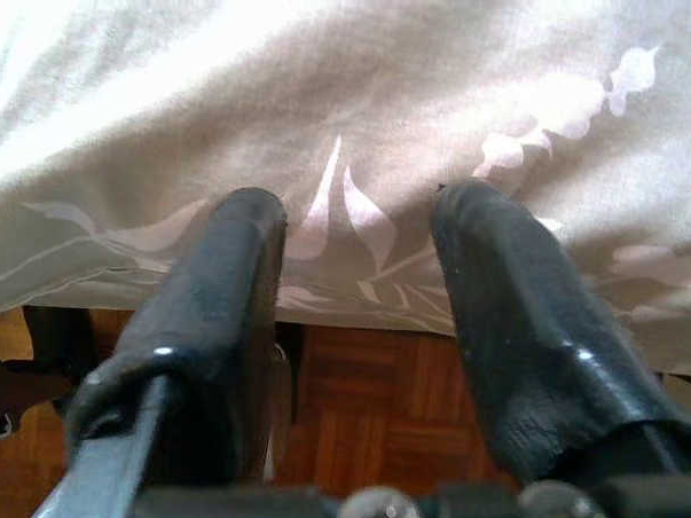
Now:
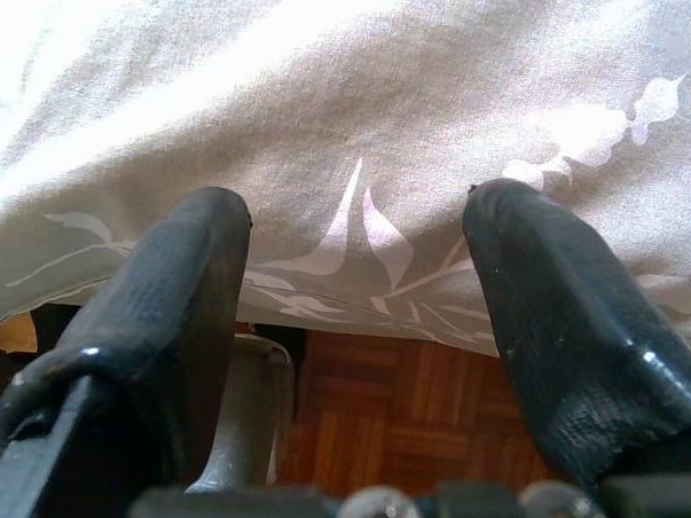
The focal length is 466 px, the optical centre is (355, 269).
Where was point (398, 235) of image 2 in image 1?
[380, 214]
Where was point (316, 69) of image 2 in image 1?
[292, 47]
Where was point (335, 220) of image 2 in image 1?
[315, 201]
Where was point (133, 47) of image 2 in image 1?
[107, 31]
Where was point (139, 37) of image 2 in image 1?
[112, 21]
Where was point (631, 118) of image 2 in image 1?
[609, 89]
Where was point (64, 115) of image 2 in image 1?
[40, 102]
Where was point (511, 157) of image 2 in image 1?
[490, 131]
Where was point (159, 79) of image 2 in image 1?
[135, 63]
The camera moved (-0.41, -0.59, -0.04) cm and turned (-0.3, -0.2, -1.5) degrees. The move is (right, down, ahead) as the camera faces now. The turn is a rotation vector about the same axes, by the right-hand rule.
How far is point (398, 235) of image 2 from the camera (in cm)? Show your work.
In image 1: (380, 214)
Lens distortion: small
Without the rotation = (380, 214) rotated by (0.3, 0.2, 1.5) degrees = (383, 212)
Parallax in y = 212 - 235 = -23 px
Pixels from centre = 212 - 269 = -57 px
Depth = (focal length * move down - pixels from centre * move ahead) / parallax = (466 * (-0.59) - (-57) * (-0.04)) / (-23) = (-274.94 - 2.28) / (-23) = -277.22 / (-23) = 12.1 cm
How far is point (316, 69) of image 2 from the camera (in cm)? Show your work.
In image 1: (292, 47)
Lens distortion: small
Without the rotation = (292, 47) rotated by (0.3, 0.2, 1.5) degrees = (299, 43)
Parallax in y = 43 - 69 = -26 px
Pixels from centre = 43 - 269 = -226 px
Depth = (focal length * move down - pixels from centre * move ahead) / parallax = (466 * (-0.59) - (-226) * (-0.04)) / (-26) = (-274.94 - 9.04) / (-26) = -283.98 / (-26) = 10.9 cm
